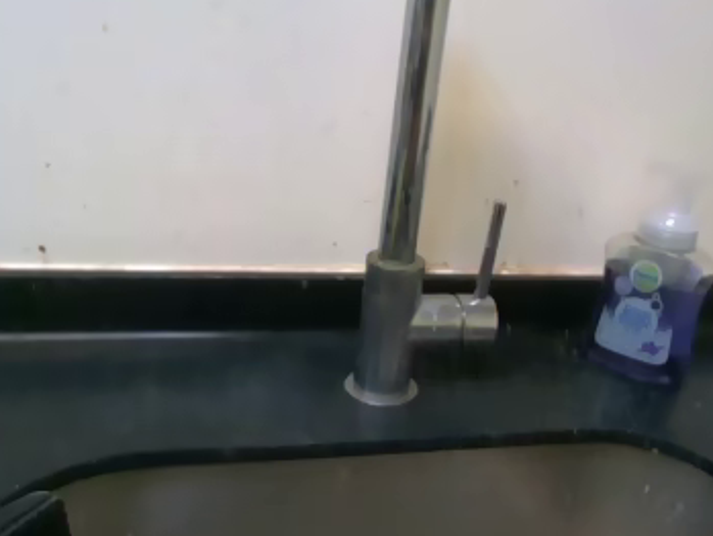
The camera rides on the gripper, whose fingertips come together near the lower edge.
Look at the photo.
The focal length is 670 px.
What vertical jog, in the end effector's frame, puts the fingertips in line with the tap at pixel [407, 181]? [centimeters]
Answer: 4.4 cm down.
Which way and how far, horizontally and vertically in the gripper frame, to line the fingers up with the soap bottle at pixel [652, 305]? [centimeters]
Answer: 18.4 cm right; 15.7 cm down.
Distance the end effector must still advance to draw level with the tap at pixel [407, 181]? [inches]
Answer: 11.9 in.
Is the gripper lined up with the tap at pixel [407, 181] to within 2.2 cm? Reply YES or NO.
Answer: NO.
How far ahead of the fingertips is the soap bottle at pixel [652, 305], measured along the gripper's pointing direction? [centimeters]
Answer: 36.7 cm.
